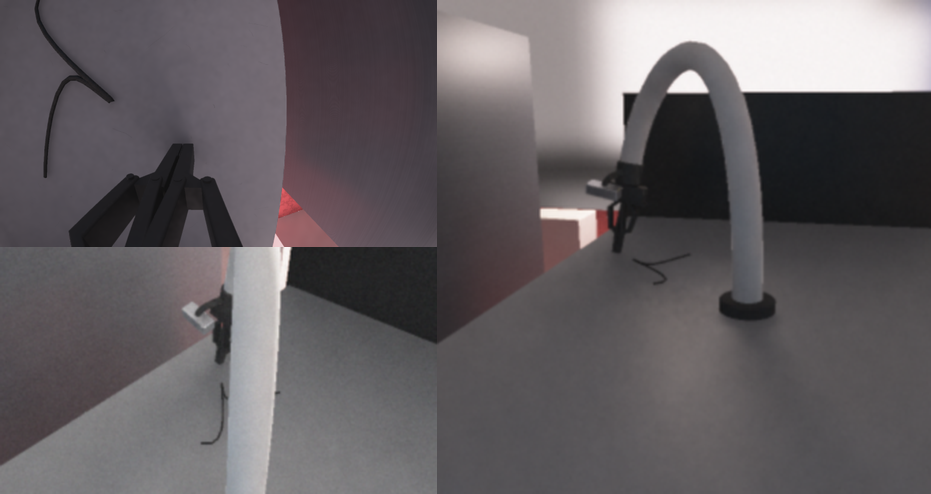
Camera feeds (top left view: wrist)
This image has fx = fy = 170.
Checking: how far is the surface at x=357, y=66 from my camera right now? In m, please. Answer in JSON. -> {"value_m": 0.303}
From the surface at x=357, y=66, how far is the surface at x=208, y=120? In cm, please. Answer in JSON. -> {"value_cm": 39.4}
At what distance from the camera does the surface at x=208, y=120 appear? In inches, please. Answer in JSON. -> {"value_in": 5.5}
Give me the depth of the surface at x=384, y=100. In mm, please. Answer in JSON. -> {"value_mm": 243}
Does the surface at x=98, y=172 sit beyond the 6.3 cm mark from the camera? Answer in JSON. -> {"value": true}
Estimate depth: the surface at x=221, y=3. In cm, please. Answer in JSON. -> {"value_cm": 12.0}
